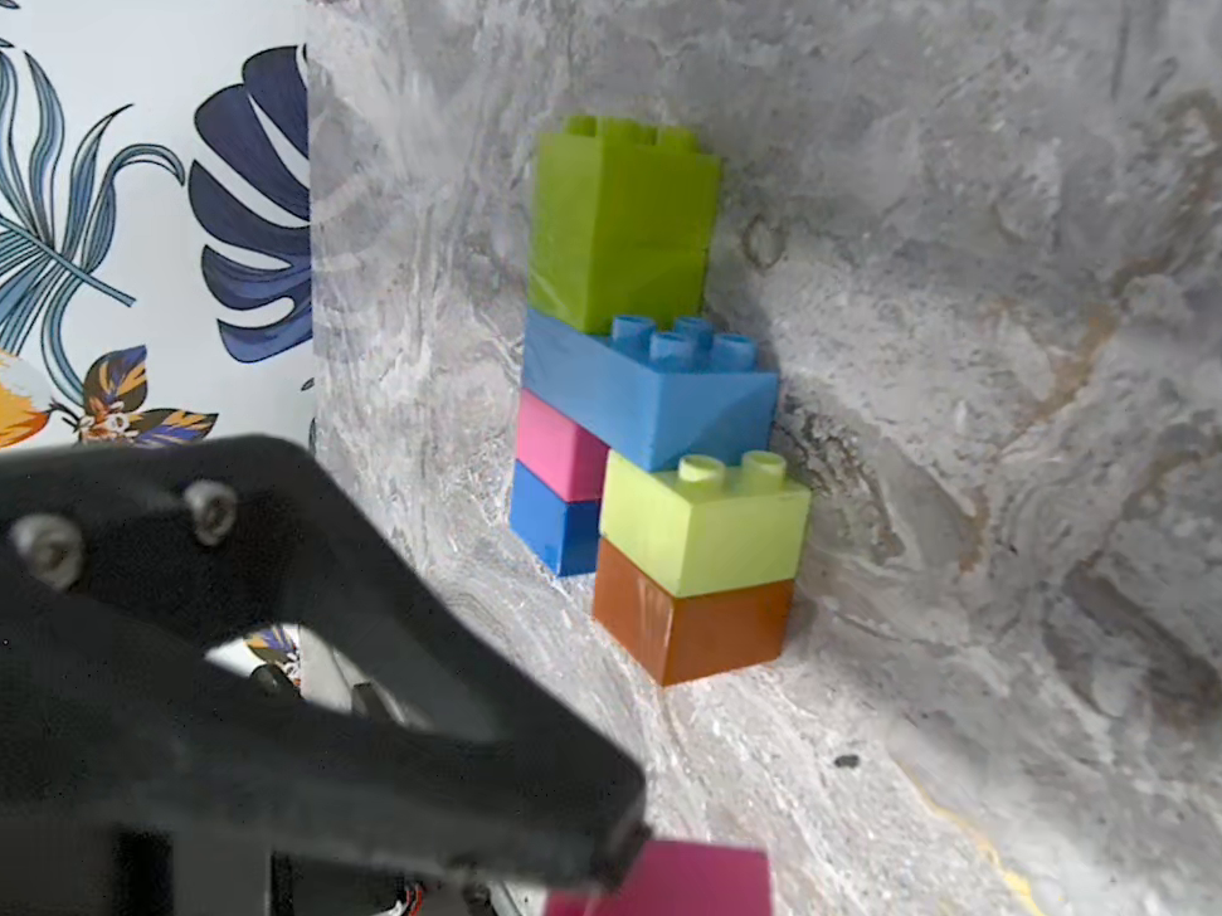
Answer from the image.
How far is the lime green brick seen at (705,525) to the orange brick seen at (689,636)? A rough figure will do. Approximately 1 in.
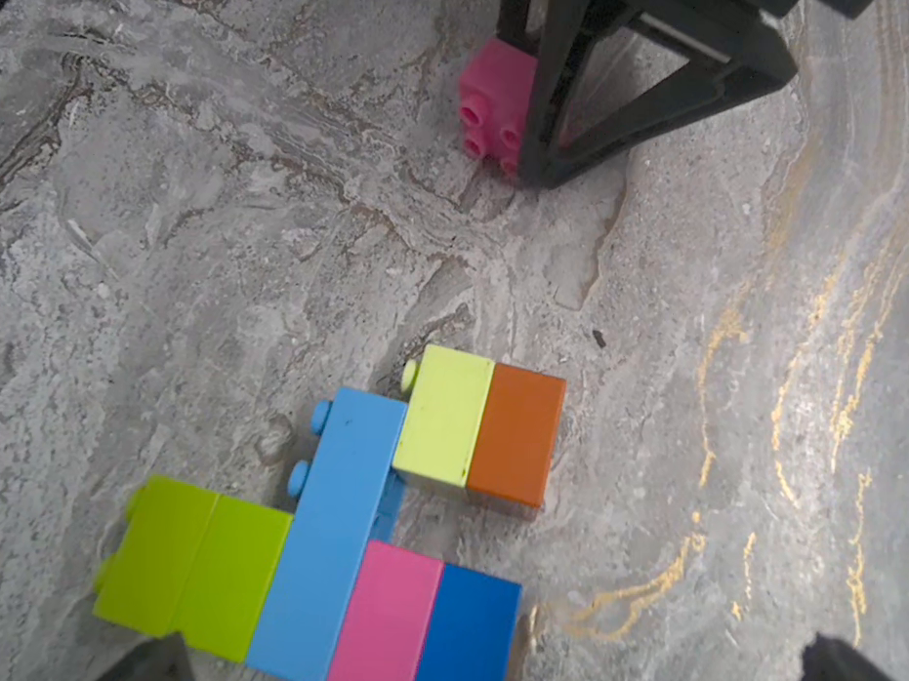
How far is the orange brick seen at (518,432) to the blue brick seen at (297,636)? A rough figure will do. Approximately 3 in.
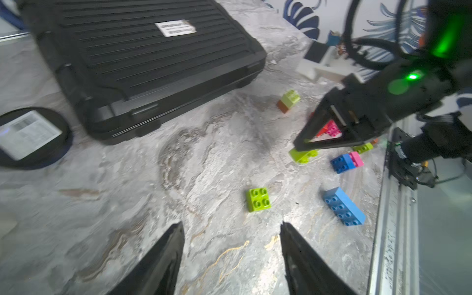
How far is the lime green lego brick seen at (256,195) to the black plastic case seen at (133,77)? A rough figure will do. Approximately 10 in.
